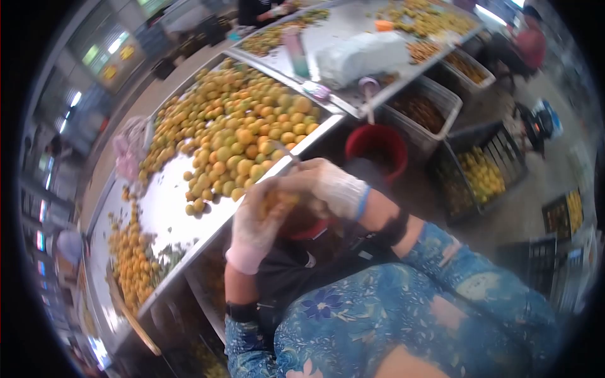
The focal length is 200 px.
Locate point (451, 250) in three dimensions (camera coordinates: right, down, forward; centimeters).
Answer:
(20.4, 9.8, 23.1)

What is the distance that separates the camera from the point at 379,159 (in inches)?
37.16

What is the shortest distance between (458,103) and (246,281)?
1039 millimetres

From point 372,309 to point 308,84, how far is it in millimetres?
640

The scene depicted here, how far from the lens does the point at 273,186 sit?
11.33 inches

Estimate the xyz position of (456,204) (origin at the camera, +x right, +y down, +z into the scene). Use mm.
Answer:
(625, 83, 702)

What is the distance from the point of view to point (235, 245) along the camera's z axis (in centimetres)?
25.6

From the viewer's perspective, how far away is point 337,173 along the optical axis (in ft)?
0.93

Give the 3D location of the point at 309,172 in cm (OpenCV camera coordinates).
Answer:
(-0.9, -2.0, 28.5)

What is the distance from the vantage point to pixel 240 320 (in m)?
0.24

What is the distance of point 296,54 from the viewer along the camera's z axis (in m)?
0.61

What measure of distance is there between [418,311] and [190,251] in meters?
0.59

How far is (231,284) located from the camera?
25.0 centimetres

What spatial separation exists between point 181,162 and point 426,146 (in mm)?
1077

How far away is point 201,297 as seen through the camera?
628 millimetres

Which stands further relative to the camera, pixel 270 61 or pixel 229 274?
pixel 270 61

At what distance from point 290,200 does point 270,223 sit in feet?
0.15

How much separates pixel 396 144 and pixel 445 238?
0.69 meters

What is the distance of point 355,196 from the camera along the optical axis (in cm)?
26.8
